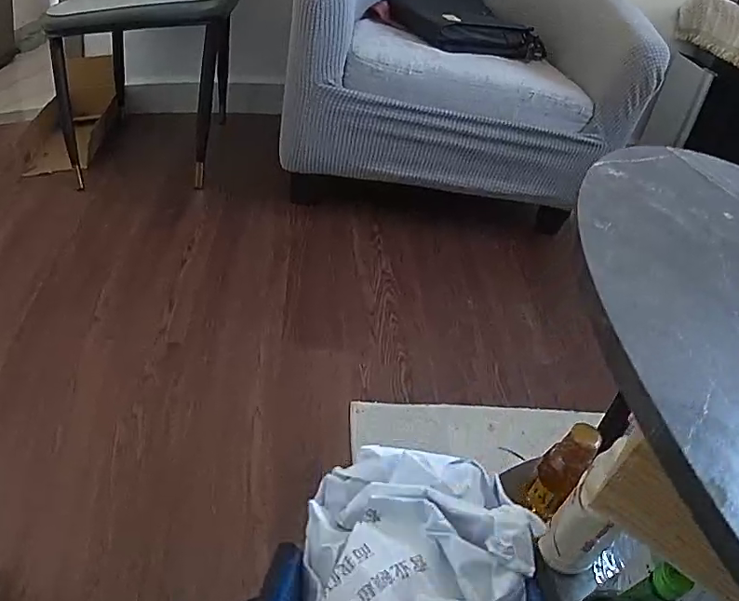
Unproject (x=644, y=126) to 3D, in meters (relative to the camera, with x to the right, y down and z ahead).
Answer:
(0.843, -0.587, 1.608)

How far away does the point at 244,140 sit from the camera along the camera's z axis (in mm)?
1465

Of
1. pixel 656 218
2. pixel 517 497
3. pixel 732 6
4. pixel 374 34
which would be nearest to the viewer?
pixel 656 218

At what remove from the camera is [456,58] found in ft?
3.439

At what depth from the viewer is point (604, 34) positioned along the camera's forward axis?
0.997 metres

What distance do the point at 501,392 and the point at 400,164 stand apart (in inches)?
18.98

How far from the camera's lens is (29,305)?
35.28 inches

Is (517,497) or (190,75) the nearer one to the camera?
(517,497)

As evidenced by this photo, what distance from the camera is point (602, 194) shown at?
0.273 m

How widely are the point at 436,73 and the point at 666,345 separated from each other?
2.970 feet

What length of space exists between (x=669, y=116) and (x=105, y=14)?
58.00 inches

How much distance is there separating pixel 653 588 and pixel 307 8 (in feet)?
3.096

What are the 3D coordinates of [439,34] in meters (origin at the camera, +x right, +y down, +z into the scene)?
(0.132, -0.551, 1.080)

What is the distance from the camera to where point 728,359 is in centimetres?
18.6

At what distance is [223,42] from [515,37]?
732 mm

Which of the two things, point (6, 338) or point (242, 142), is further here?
point (242, 142)

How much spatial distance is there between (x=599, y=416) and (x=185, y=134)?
4.085 ft

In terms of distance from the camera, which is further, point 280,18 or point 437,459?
point 280,18

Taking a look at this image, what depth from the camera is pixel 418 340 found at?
939 millimetres

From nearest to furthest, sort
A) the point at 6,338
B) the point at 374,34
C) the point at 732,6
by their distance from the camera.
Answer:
the point at 6,338 < the point at 374,34 < the point at 732,6

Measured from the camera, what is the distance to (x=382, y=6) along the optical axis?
1.244 m

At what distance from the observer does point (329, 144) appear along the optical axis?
106.8 cm

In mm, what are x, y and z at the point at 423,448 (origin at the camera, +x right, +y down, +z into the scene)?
(73, 202, 764)
